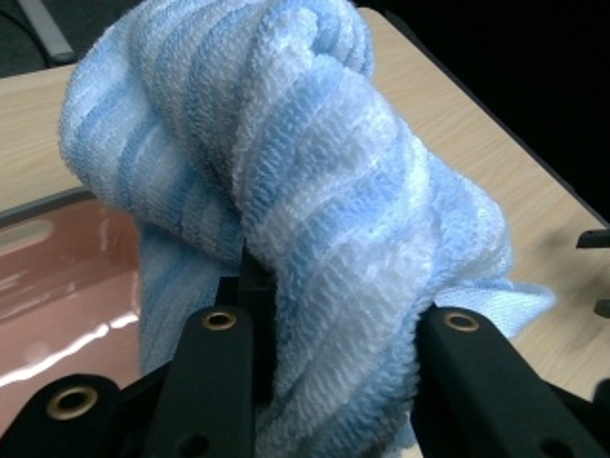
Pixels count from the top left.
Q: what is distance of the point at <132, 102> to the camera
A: 4.4 inches
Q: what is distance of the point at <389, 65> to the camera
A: 23.7 inches
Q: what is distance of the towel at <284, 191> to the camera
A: 3.2 inches
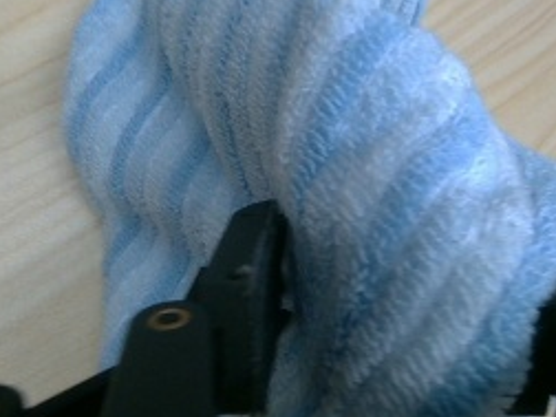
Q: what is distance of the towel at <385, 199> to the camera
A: 3.0 inches
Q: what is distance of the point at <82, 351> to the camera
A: 5.4 inches
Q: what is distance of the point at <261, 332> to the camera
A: 2.9 inches
